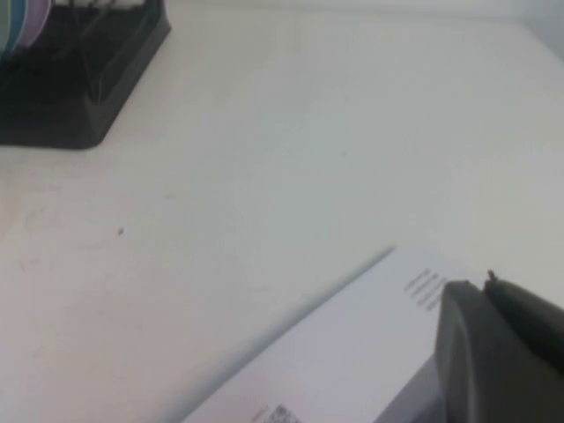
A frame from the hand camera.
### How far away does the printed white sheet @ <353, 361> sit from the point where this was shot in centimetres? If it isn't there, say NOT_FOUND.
about 25.5 cm

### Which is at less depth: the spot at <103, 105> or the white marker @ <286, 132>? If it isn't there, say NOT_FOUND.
NOT_FOUND

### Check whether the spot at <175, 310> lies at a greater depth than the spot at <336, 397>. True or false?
true

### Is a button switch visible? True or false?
false

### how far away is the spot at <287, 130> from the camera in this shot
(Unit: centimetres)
about 44.9 cm

